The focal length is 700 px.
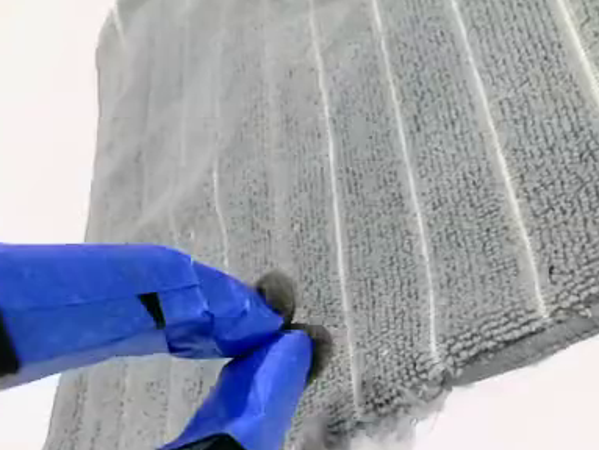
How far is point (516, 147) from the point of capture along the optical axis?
0.524 ft

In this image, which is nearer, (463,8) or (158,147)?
(463,8)

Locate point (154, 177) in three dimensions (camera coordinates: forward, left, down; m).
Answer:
(0.297, 0.059, -0.019)

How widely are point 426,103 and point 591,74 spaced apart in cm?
4.6

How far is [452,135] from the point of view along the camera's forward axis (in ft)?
0.578

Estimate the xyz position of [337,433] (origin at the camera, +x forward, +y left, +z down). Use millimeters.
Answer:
(170, -9, 51)

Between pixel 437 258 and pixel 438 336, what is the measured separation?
20 mm

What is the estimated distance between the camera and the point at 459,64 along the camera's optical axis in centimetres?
18.3

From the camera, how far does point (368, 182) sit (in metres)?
0.193

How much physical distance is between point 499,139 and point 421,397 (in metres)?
0.063

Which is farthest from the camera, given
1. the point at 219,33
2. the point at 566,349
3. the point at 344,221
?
the point at 219,33

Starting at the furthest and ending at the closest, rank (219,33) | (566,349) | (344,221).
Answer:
(219,33), (344,221), (566,349)

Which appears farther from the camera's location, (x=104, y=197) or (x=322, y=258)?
(x=104, y=197)

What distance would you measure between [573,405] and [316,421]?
2.58 inches

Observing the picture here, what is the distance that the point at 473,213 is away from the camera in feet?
0.531

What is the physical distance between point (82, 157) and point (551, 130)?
10.50 inches

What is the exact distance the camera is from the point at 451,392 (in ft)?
0.508

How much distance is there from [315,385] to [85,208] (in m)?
0.198

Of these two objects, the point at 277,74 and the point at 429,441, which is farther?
the point at 277,74

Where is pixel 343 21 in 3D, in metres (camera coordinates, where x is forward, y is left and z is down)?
(0.231, -0.014, -0.065)

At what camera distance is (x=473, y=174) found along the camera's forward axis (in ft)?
0.546

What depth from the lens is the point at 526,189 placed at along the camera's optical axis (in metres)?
0.153

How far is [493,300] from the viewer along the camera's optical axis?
14.8cm
